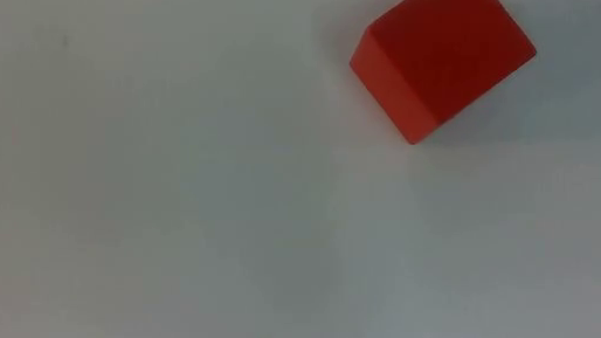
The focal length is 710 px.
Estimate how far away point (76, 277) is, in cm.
30.7
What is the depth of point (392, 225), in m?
0.320
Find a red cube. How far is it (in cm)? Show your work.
Location: (441, 49)
Opposite edges: (374, 98), (501, 3)
Apparent size = √((501 − 374)² + (98 − 3)²) = 159 px
Real size ≈ 6.5 cm
Distance = focal length × real size ÷ apparent size = 710 × 6.5 ÷ 159 = 29.0 cm
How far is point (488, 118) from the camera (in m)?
0.329
